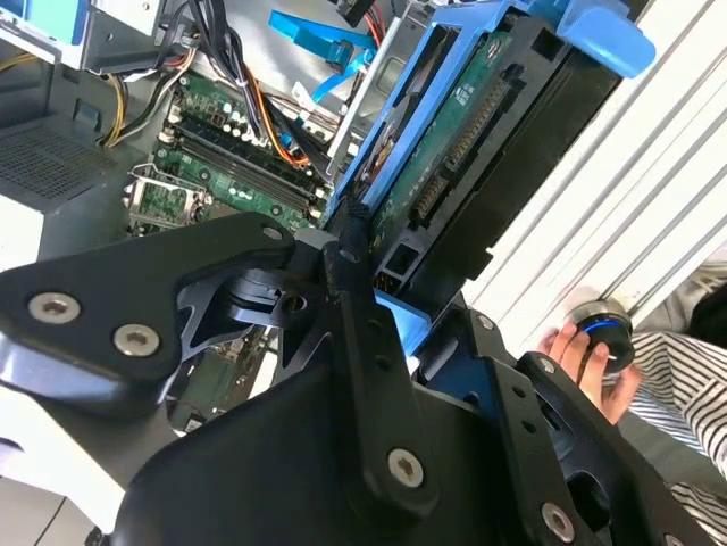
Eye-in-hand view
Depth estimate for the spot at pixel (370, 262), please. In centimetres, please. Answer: 13.5cm or so.
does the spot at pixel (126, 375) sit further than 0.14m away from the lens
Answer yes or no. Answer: No.
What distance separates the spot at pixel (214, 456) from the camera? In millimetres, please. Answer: Its depth is about 62mm.
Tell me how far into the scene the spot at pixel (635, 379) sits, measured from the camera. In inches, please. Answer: 19.2in from the camera.
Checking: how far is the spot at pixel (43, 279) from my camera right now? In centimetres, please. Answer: 7.1cm from the camera.
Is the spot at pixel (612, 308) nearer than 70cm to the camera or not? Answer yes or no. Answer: Yes.
